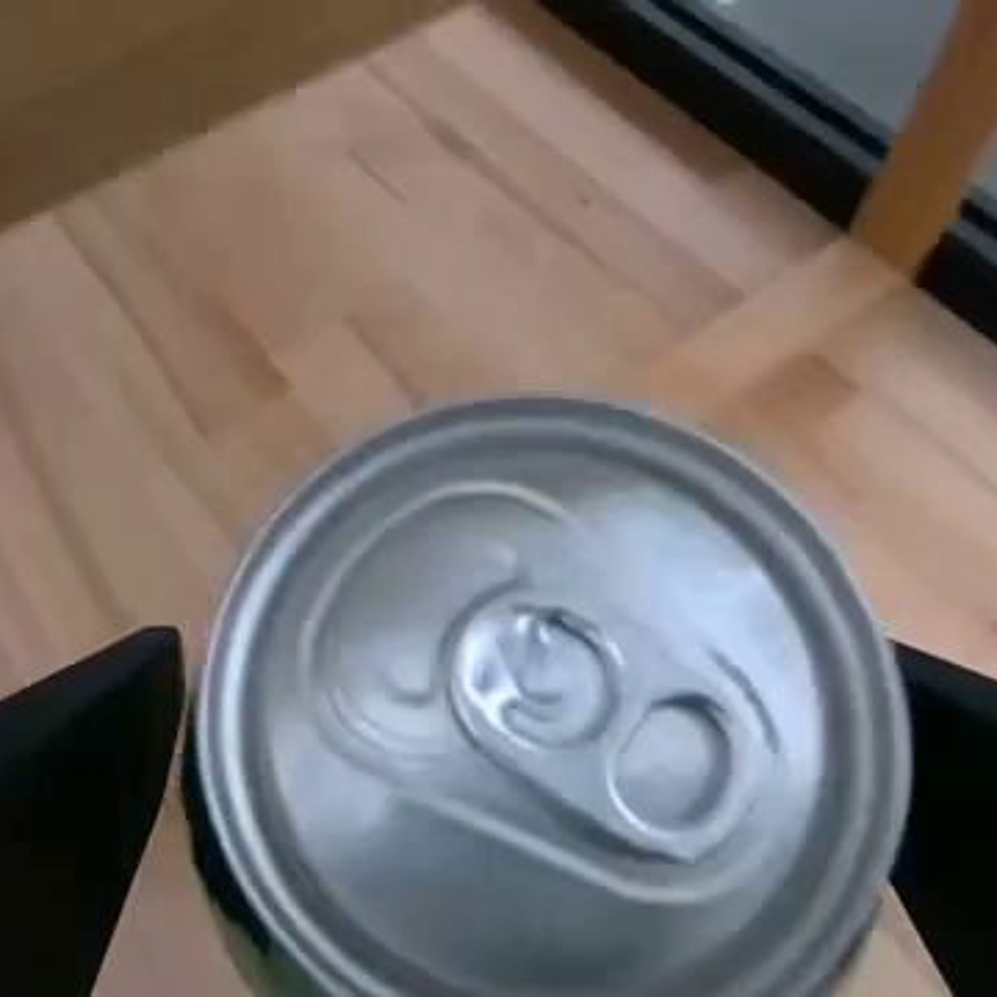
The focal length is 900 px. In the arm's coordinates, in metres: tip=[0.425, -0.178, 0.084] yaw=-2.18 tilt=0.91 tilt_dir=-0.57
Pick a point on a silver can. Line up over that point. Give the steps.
Silver can: at (555, 690)
Spot straight below the gripper: (506, 655)
Offset right in the picture ≈ 0.001 m
Offset up in the picture ≈ -0.017 m
Picture right, in the arm's axes = (cos(yaw), sin(yaw)) = (cos(-2.18), sin(-2.18)) = (-0.572, -0.820)
Picture up, in the arm's axes = (-sin(yaw), cos(yaw)) = (0.820, -0.572)
Move = offset right × picture right + offset up × picture up = 0.001 × (-0.572, -0.820) + (-0.017) × (0.820, -0.572) = (-0.015, 0.009) m
Goal = tip + move = (0.425, -0.178) + (-0.015, 0.009) = (0.410, -0.169) m
Distance to move = √((-0.015)² + 0.009²) = 0.017 m
Lined up before the move (within 0.02 m)? 0.017 < 0.02, so yes
